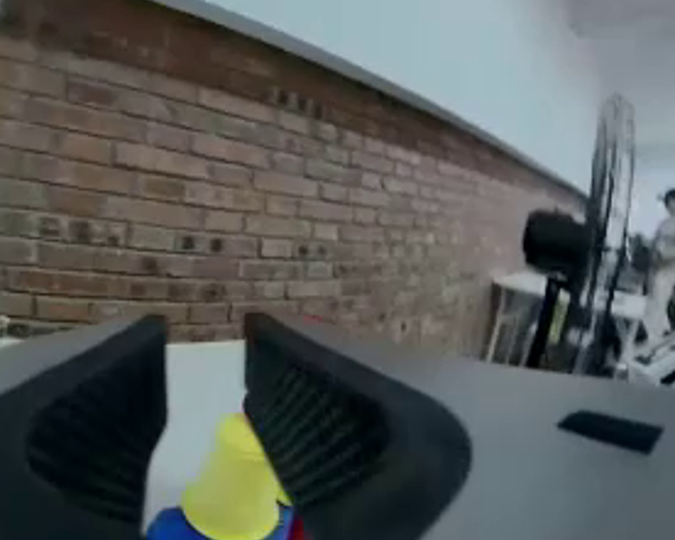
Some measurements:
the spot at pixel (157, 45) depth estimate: 0.62 m
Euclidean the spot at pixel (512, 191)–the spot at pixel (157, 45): 2.17 m
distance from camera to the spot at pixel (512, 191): 2.26 m
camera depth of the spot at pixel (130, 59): 0.59 m
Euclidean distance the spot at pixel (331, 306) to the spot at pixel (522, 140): 1.35 m
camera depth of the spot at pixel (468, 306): 2.08 m
